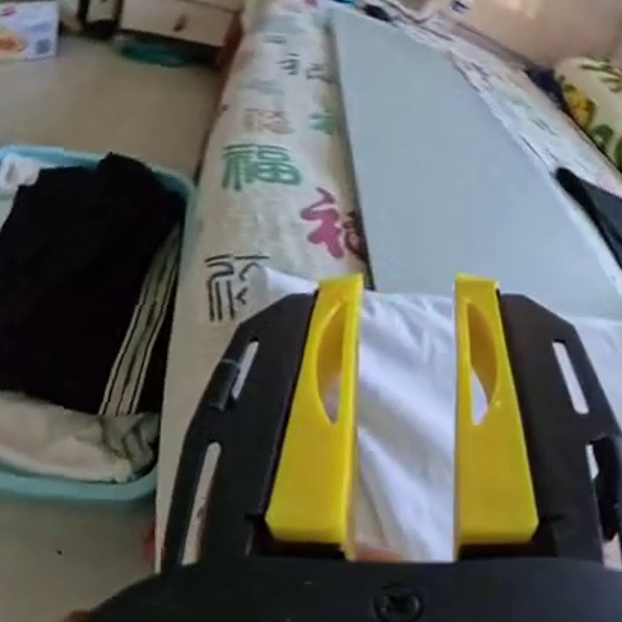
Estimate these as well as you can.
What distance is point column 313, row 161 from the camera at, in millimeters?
584 millimeters

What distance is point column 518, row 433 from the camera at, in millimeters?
71 millimeters

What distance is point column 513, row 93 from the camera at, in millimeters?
1413 millimeters

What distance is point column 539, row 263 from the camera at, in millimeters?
567 millimeters

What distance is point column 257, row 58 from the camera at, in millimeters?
806 millimeters

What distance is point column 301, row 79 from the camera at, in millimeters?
776 millimeters

